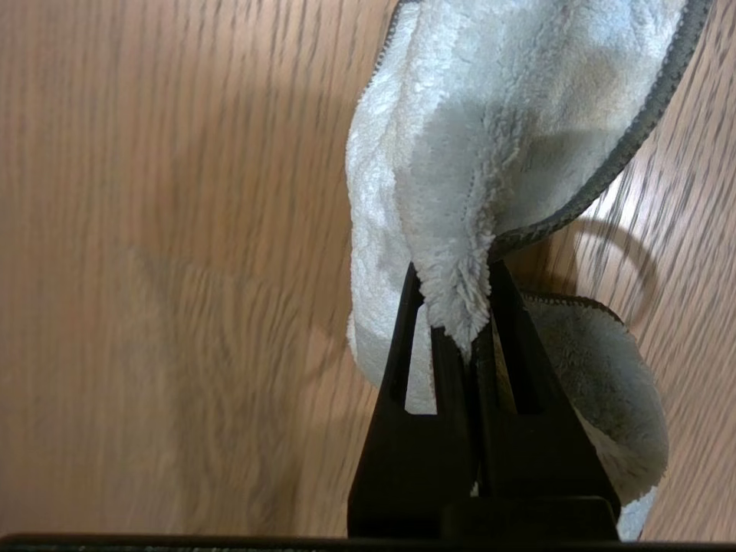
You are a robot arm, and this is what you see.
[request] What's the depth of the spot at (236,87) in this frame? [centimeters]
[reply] 28 centimeters
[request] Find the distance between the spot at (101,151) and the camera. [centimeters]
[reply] 31 centimeters
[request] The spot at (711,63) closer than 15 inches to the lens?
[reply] Yes
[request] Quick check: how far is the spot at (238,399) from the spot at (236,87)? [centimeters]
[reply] 19 centimeters
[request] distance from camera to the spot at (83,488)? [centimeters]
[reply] 39 centimeters
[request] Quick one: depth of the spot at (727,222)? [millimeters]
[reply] 229 millimeters
